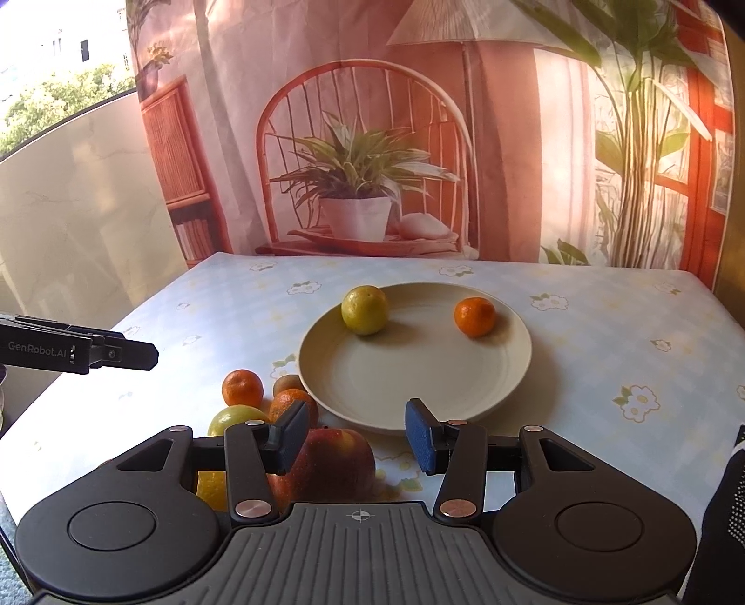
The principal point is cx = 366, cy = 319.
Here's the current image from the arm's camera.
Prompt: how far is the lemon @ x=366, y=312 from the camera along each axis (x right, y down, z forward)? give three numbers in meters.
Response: 0.008, -0.013, 0.319

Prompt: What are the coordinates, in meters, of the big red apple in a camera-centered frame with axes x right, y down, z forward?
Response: -0.007, 0.059, 0.151

